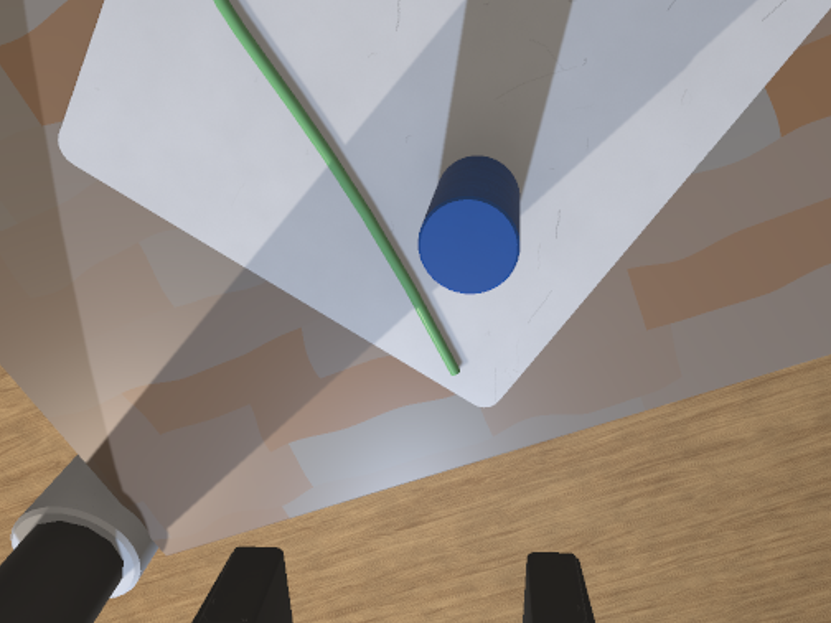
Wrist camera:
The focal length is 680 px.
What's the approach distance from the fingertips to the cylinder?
Still 7.8 inches.
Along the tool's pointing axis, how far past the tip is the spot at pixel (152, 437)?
Approx. 11.7 inches.
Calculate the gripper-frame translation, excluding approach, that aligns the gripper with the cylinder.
0.3 inches to the right and 0.7 inches up in the gripper's own frame.
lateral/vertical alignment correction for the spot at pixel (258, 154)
4.1 inches to the left and 1.5 inches up, roughly.
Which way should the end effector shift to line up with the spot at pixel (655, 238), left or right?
Looks like right.
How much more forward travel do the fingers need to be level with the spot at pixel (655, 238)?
The spot at pixel (655, 238): 10.7 inches.
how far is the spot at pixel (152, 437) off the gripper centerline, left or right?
8.1 inches to the left, roughly.
